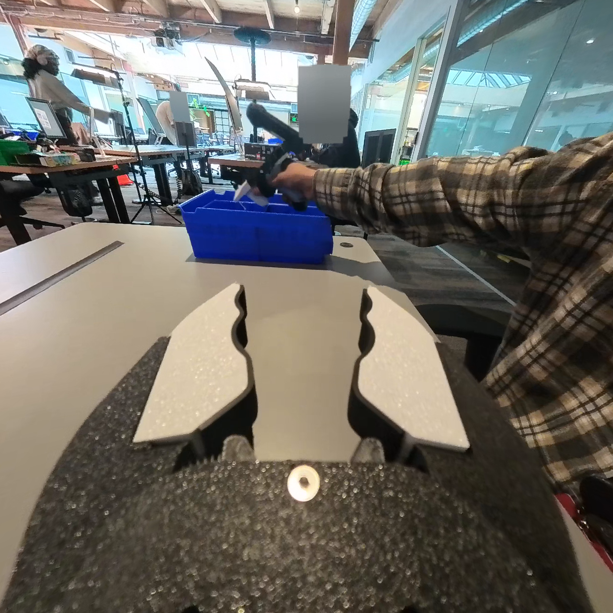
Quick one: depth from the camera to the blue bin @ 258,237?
From where the picture was taken, the blue bin @ 258,237 is about 0.497m away.

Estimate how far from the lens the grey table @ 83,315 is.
The grey table @ 83,315 sits 0.344m from the camera.

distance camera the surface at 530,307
Seen from the camera, the surface at 530,307 lies at a depth of 0.346m.

